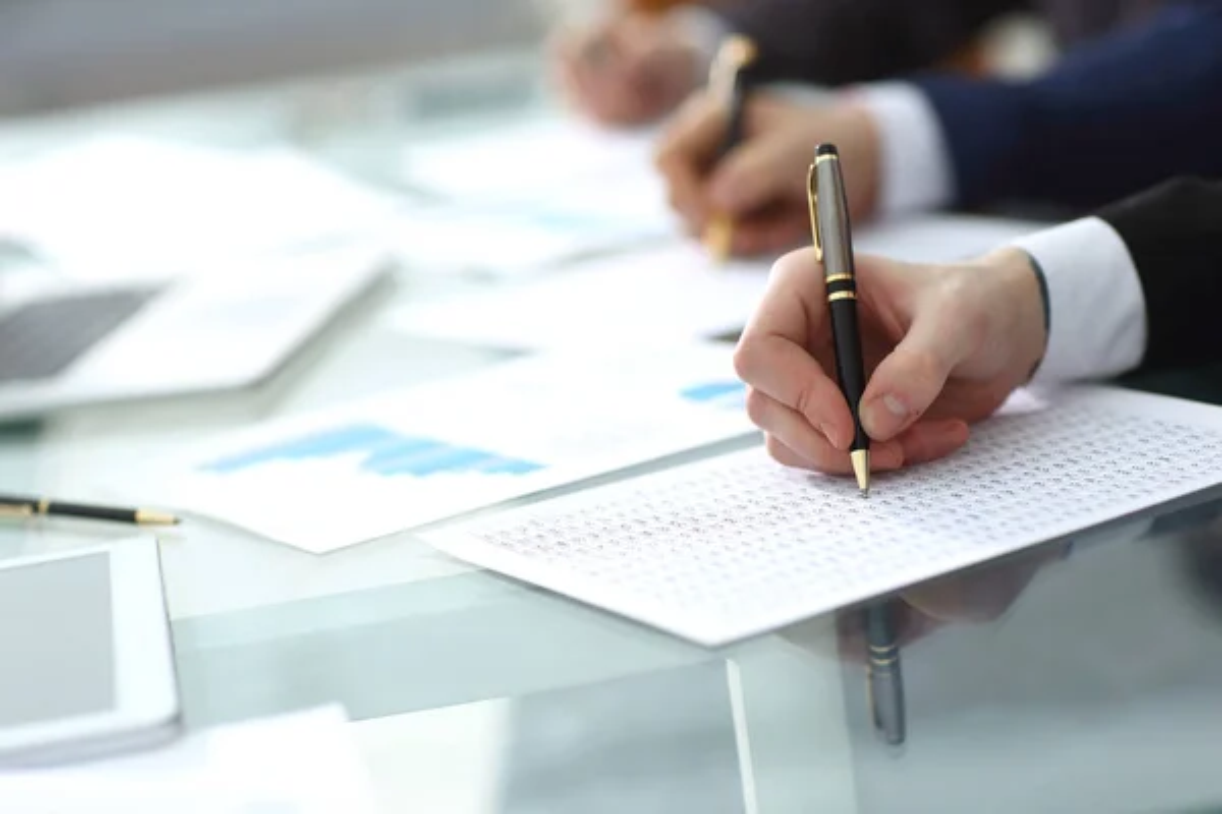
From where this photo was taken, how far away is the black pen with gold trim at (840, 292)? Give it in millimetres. 1037 mm
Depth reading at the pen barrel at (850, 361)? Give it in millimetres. 1028 mm
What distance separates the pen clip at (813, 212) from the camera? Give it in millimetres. 1059 mm
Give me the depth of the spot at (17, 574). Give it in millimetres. 1020 mm
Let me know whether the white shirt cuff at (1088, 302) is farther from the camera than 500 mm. yes
